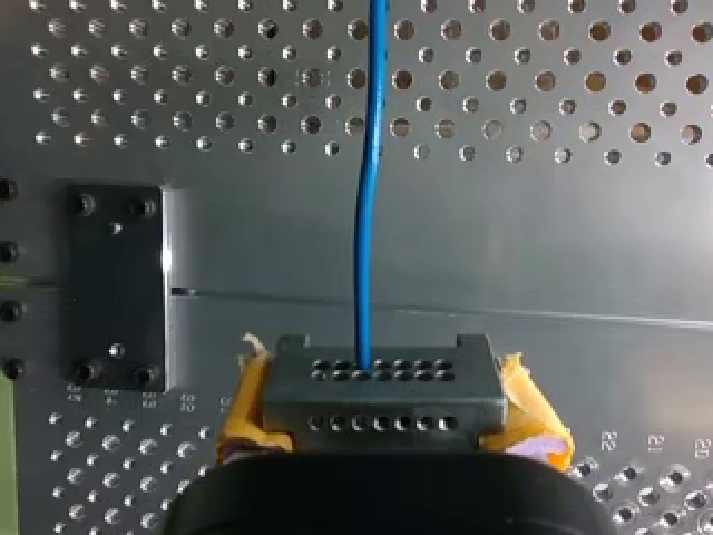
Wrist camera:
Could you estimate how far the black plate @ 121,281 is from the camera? 32.5 cm
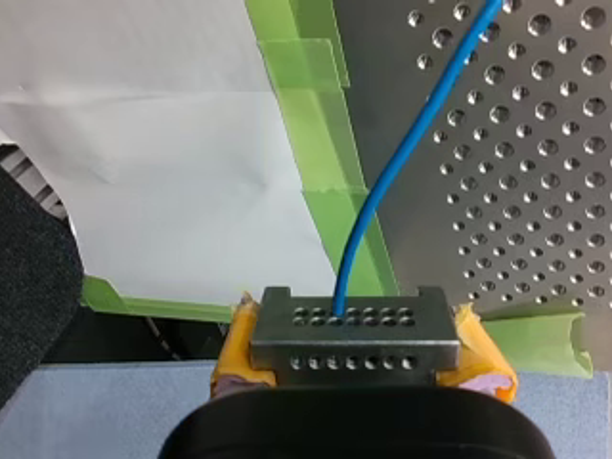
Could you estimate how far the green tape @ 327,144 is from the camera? 31.6 cm
